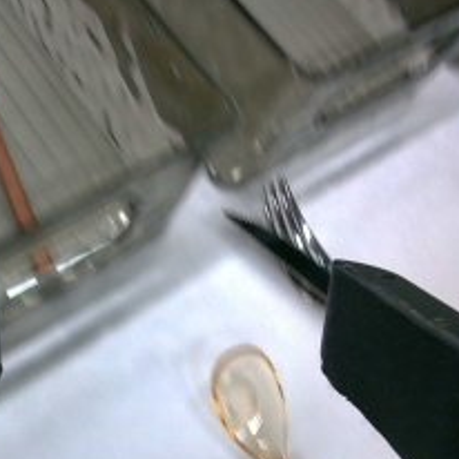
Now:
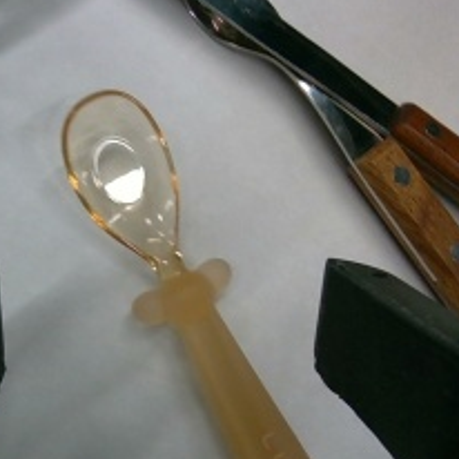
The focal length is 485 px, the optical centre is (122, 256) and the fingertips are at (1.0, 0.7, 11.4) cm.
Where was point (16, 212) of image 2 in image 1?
[169, 419]
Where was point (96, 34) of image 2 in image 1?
[229, 293]
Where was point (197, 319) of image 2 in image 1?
out of view
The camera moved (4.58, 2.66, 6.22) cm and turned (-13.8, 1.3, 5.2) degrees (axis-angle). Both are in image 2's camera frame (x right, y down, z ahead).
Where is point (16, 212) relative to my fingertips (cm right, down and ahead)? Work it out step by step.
Match in image 1: (169, 419)
Lens distortion: small
Corrected for the turn = (169, 419) rotated by (13.8, -1.3, -5.2) degrees = (165, 292)
Shift in x = 165 − 16 = 149 px
Pixels from centre = 165 − 122 = 43 px
Depth = (focal length × move right − pixels from centre × move ahead) ÷ shift = (485 × 4.58 − 43 × 6.22) ÷ 149 = (2221.3 − 267.46) ÷ 149 = 1953.84 ÷ 149 = 13.1 cm
Right of the camera = (x − centre x) × depth ÷ focal length = (16 − 122) × 13.1 ÷ 485 = -2.9 cm
Down from the camera = (y − centre y) × depth ÷ focal length = (212 − 256) × 13.1 ÷ 485 = -1.2 cm
Offset = (right, down, depth) − fingertips = (-2.9, -1.2, 13.1) − (1.0, 0.7, 11.4) = (-3.9, -1.9, 1.7) cm
If I closed now, would that point be between the fingertips? no
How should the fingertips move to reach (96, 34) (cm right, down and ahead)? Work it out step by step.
Match in image 1: (229, 293)
Lens distortion: small
Corrected for the turn = (229, 293) rotated by (13.8, -1.3, -5.2) degrees = (216, 166)
Shift in y = 166 − 34 = 132 px
Pixels from centre = 166 − 256 = -90 px
Depth = (focal length × move down − pixels from centre × move ahead) ÷ shift = (485 × 2.66 − (-90) × 6.22) ÷ 132 = (1290.1 − (-559.8)) ÷ 132 = 1849.9 ÷ 132 = 14.0 cm
Right of the camera = (x − centre x) × depth ÷ focal length = (96 − 122) × 14.0 ÷ 485 = -0.8 cm
Down from the camera = (y − centre y) × depth ÷ focal length = (34 − 256) × 14.0 ÷ 485 = -6.4 cm
Offset = (right, down, depth) − fingertips = (-0.8, -6.4, 14.0) − (1.0, 0.7, 11.4) = (-1.8, -7.1, 2.6) cm
If I closed now, would that point be between the fingertips? no
